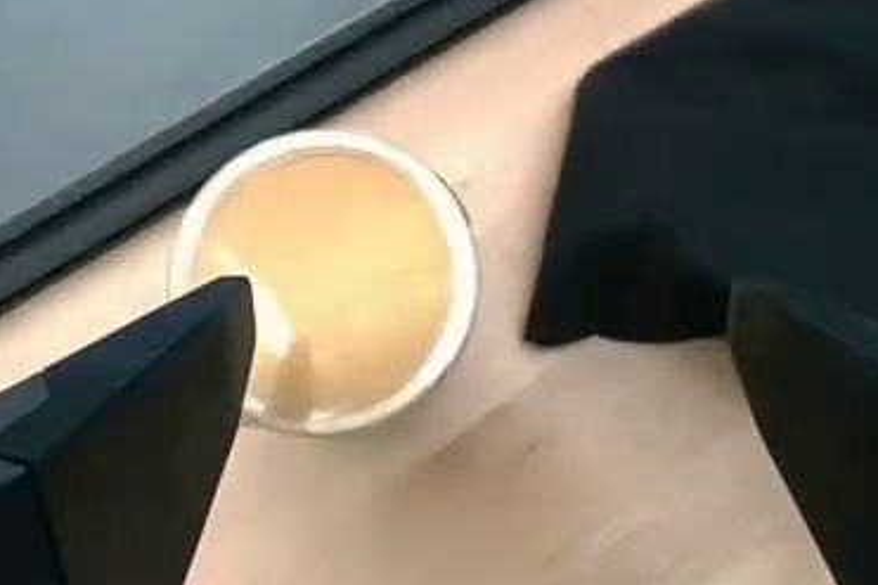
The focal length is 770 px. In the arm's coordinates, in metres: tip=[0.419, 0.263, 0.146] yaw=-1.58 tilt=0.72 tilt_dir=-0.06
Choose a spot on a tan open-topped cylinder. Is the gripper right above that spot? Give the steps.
Tan open-topped cylinder: at (323, 280)
Spot straight below the gripper: (463, 358)
Gap right in the picture ≈ -0.026 m
Gap up in the picture ≈ 0.015 m
Picture right, in the arm's axes = (cos(yaw), sin(yaw)) = (cos(-1.58), sin(-1.58)) = (-0.009, -1.000)
Picture up, in the arm's axes = (-sin(yaw), cos(yaw)) = (1.000, -0.009)
Move = gap right × picture right + gap up × picture up = -0.026 × (-0.009, -1.000) + 0.015 × (1.000, -0.009) = (0.015, 0.026) m
Goal = tip + move = (0.419, 0.263) + (0.015, 0.026) = (0.434, 0.289) m
Length of the move = √(0.015² + 0.026²) = 0.030 m
Lined up (within 0.02 m)? 0.030 ≥ 0.02, so no
